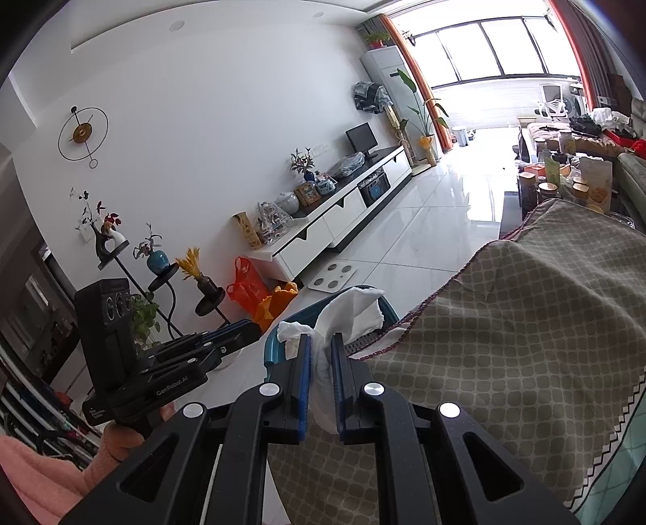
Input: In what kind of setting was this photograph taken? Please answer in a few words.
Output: A residential living room
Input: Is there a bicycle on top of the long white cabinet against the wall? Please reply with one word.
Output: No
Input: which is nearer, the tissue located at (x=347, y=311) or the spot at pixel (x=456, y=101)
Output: the tissue located at (x=347, y=311)
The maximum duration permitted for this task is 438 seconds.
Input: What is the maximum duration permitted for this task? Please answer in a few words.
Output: 438 seconds
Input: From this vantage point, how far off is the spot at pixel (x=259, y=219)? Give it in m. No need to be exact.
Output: about 1.7 metres
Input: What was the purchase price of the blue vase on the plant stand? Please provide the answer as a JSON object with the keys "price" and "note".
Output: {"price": null, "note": "The purchase price cannot be determined from the photograph."}
